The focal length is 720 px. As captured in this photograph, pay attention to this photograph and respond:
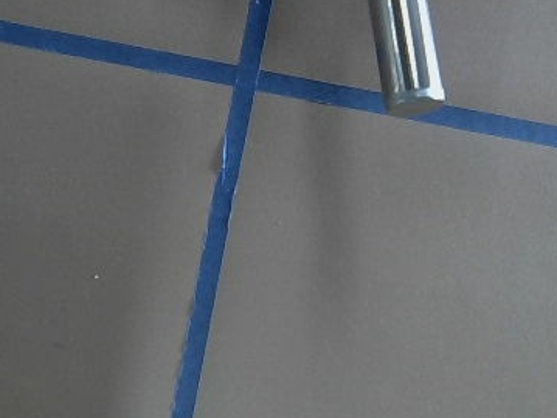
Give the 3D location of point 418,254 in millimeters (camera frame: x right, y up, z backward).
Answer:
(65, -21, -339)

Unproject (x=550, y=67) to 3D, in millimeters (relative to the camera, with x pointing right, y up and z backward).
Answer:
(128, 67, -343)

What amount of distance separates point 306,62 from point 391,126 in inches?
1.96

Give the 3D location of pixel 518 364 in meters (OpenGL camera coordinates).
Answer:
(0.112, -0.072, -0.342)

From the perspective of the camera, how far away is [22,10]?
32.7 centimetres

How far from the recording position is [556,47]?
1.127ft

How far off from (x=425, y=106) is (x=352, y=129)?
0.371 feet

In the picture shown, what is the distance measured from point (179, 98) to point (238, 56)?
3.4 cm

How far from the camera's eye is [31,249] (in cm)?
32.7

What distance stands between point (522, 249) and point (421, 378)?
77 mm

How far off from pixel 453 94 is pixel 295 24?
81 millimetres

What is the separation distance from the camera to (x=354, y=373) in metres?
0.34

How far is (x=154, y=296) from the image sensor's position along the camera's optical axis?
330 mm

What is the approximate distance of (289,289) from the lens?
1.097ft

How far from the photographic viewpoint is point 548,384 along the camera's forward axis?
1.123 feet

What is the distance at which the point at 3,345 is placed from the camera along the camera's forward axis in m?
0.33

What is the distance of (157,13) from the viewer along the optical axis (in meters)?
0.33

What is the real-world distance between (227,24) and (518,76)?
0.14 m
